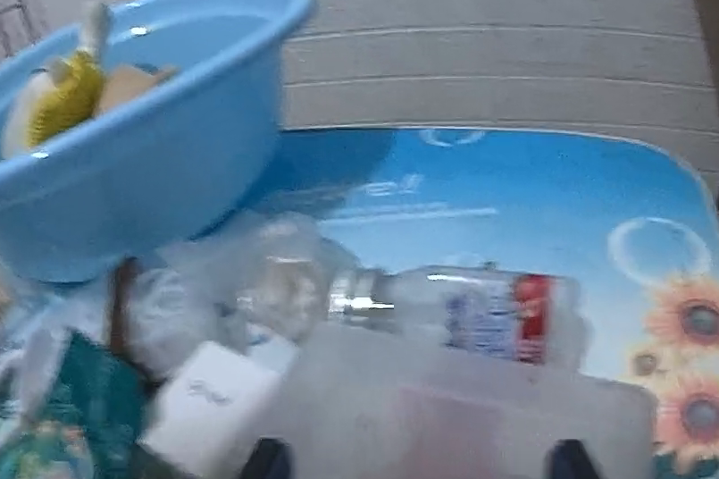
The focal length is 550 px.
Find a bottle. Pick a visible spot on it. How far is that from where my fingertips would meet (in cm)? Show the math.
Where the fingertips would meet: pixel (425, 455), depth ~ 12.9 cm
Bottle: pixel (472, 309), depth ~ 17.3 cm
Forward = object depth - fingertip depth = 17.3 - 12.9 = 4.4 cm
Right of the fingertips ~ 1.5 cm
Down from the fingertips ~ -3.5 cm
Straight-line distance = sqrt(forward**2 + right**2 + down**2) = sqrt(4.4**2 + 1.5**2 + (-3.5)**2) = 5.8 cm
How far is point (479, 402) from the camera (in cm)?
15.3
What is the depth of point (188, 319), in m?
0.190
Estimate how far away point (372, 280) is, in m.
0.188
